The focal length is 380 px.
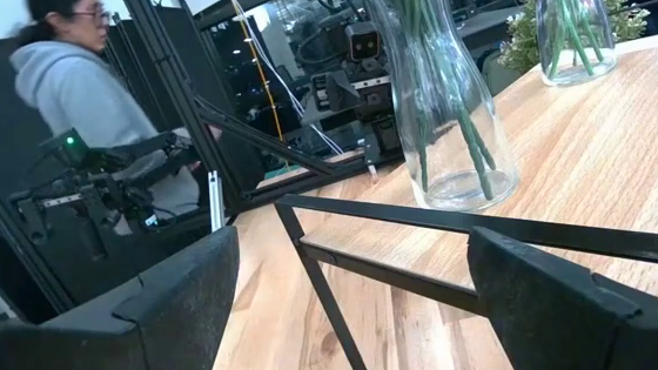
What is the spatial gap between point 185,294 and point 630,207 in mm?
185

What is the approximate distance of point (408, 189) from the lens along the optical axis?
26.8 centimetres

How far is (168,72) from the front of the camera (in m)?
0.721

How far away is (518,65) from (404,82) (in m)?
0.500

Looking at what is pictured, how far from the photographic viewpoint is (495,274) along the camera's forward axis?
0.301 feet

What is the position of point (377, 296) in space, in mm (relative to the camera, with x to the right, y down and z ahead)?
(52, 120, 413)

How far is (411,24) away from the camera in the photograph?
189 millimetres

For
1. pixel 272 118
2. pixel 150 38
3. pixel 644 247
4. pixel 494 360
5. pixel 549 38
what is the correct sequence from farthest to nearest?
pixel 272 118
pixel 150 38
pixel 549 38
pixel 494 360
pixel 644 247

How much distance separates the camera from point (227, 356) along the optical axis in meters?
0.411

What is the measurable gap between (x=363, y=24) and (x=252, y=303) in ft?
1.413

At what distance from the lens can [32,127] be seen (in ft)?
6.590

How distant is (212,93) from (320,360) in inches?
111.39

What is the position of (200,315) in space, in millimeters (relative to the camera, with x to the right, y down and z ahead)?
(-27, 27, 80)

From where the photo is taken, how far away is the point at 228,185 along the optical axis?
80.1cm

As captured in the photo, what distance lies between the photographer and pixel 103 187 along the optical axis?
2.700ft

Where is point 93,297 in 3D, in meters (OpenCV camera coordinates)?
(-1.377, 0.658, 2.189)

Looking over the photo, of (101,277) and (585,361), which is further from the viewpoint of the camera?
(101,277)

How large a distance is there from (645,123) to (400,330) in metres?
0.248

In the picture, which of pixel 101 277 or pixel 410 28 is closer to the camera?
pixel 410 28

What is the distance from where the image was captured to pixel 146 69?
259.3 centimetres

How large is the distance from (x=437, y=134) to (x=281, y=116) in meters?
3.401

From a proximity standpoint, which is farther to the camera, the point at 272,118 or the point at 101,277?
the point at 272,118

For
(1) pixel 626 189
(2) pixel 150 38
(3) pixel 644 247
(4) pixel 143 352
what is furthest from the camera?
(2) pixel 150 38
